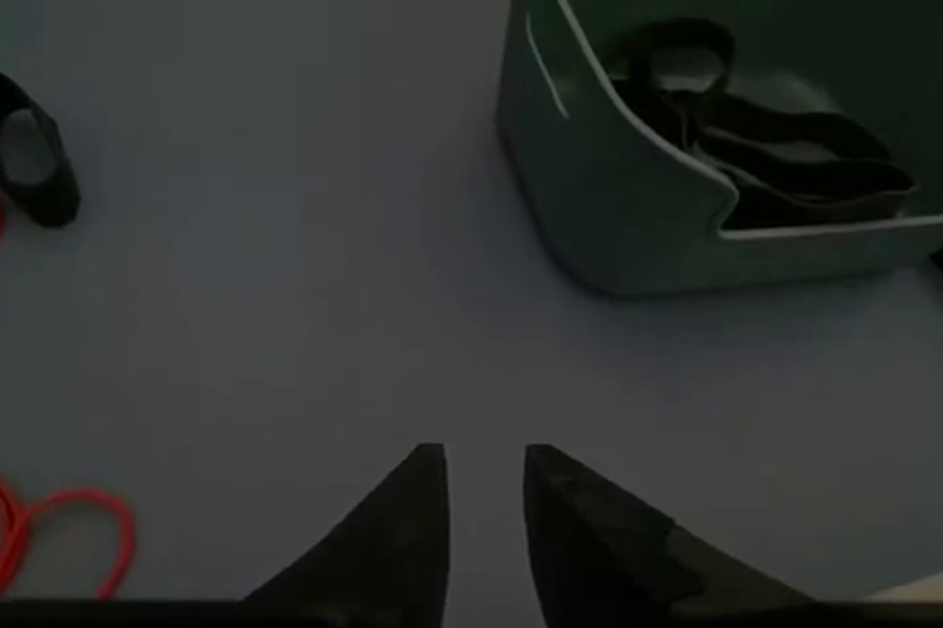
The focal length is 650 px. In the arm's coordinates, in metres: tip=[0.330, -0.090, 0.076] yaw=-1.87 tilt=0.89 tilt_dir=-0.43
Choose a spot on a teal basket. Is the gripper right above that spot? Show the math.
Teal basket: pixel (856, 58)
Going straight down, the gripper lands at: (420, 572)
Error right in the picture ~ 0.201 m
Error up in the picture ~ 0.234 m
Picture right, in the arm's axes = (cos(yaw), sin(yaw)) = (cos(-1.87), sin(-1.87)) = (-0.295, -0.956)
Picture up, in the arm's axes = (-sin(yaw), cos(yaw)) = (0.956, -0.295)
Move = error right * picture right + error up * picture up = 0.201 * (-0.295, -0.956) + 0.234 * (0.956, -0.295) = (0.164, -0.261) m
Goal = tip + move = (0.330, -0.090) + (0.164, -0.261) = (0.494, -0.351) m
Distance to move = sqrt(0.164**2 + (-0.261)**2) = 0.308 m
Lined up (within 0.02 m)? 0.308 >= 0.02, so no
